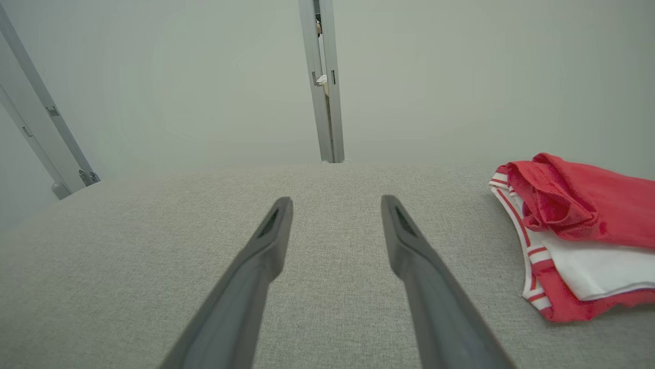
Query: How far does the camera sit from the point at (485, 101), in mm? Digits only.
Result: 641
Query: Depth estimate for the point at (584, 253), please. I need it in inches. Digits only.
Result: 7
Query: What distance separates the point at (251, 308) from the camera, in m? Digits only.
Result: 0.07
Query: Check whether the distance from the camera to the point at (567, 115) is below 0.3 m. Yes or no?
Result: no
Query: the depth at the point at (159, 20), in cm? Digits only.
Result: 67
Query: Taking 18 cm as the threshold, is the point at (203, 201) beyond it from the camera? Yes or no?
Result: yes
